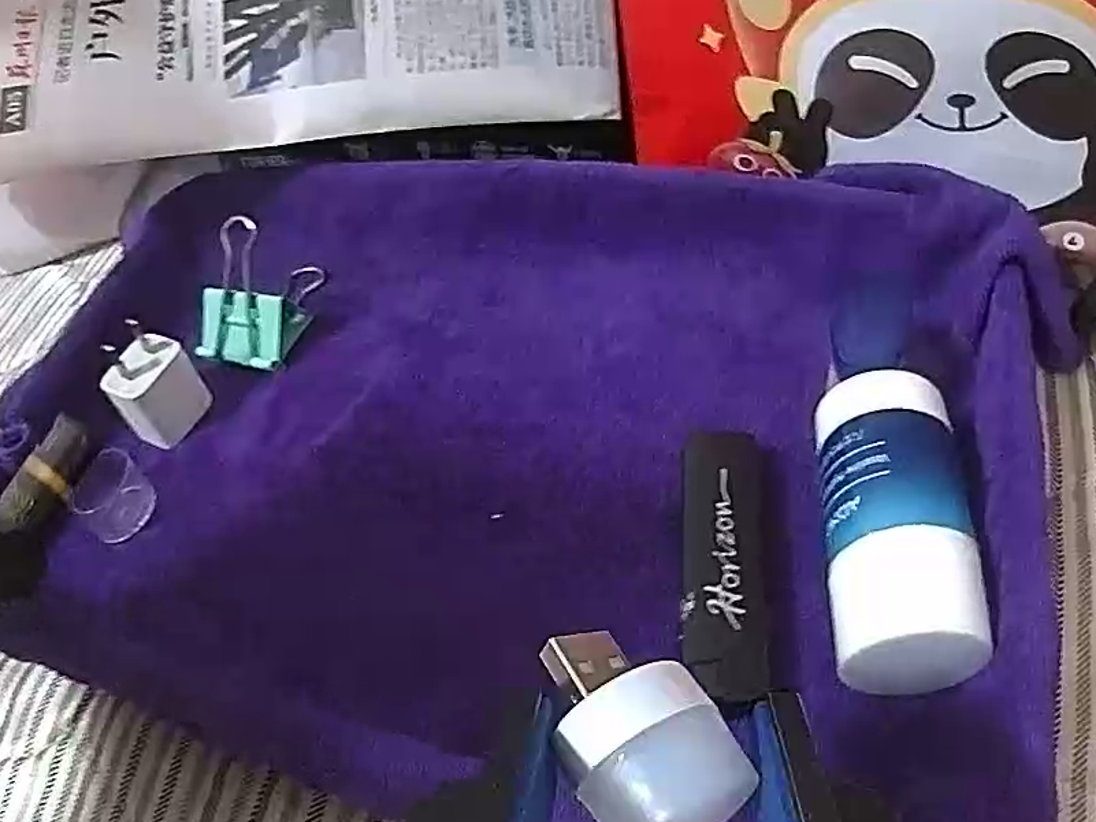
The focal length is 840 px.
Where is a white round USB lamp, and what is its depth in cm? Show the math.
Location: (651, 754)
Opposite edges: (568, 778), (706, 693)
Span in the image = √((706 − 568)² + (778 − 693)²) = 162 px
Real span ≈ 2.2 cm
Distance = focal length × real span / span in the image = 840 × 2.2 / 162 = 11.4 cm
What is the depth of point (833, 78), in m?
0.239
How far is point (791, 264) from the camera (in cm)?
26.7
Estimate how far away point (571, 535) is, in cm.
22.6
